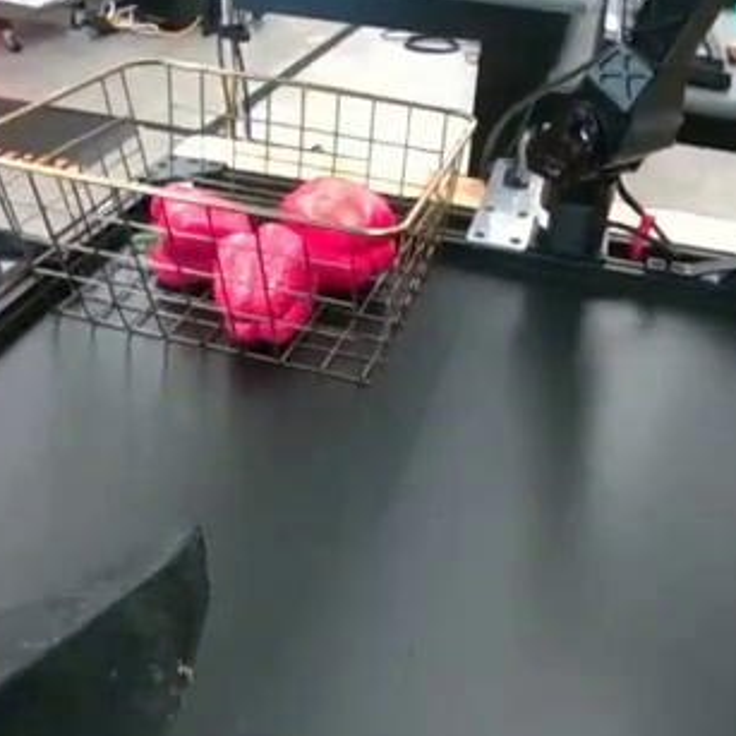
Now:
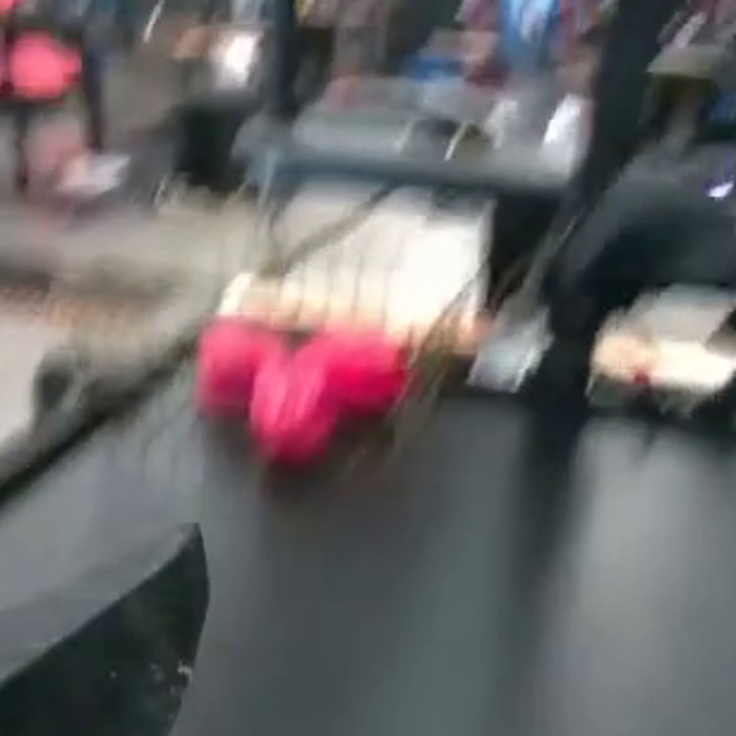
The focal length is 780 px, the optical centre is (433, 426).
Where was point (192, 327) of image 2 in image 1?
[146, 181]
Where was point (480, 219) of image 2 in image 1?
[472, 47]
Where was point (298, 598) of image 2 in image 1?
[279, 510]
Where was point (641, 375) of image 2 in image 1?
[660, 237]
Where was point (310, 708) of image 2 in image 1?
[298, 645]
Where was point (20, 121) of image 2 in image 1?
out of view
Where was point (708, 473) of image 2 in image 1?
[732, 352]
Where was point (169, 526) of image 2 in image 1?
[126, 424]
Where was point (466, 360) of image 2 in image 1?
[464, 217]
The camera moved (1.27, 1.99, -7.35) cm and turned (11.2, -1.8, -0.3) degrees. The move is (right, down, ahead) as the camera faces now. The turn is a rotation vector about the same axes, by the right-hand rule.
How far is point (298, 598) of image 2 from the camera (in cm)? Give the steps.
In image 1: (279, 510)
Lens distortion: small
Without the rotation = (279, 510) rotated by (-11.2, 1.8, 0.3) degrees = (298, 668)
Disparity in y = 668 - 598 = 70 px
Pixels from centre = 668 - 426 = 242 px
Depth = (focal length * move down - pixels from centre * move ahead) / disparity = (780 * 1.99 - 242 * (-7.35)) / 70 = (1552.2 - (-1778.7)) / 70 = 3330.9 / 70 = 47.6 cm
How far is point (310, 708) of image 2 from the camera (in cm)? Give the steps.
In image 1: (298, 645)
Lens distortion: small
Without the rotation = (298, 645) rotated by (-11.2, 1.8, 0.3) degrees = (312, 819)
Disparity in y = 819 - 708 = 111 px
Pixels from centre = 819 - 426 = 393 px
Depth = (focal length * move down - pixels from centre * move ahead) / disparity = (780 * 1.99 - 393 * (-7.35)) / 111 = (1552.2 - (-2888.55)) / 111 = 4440.75 / 111 = 40.0 cm
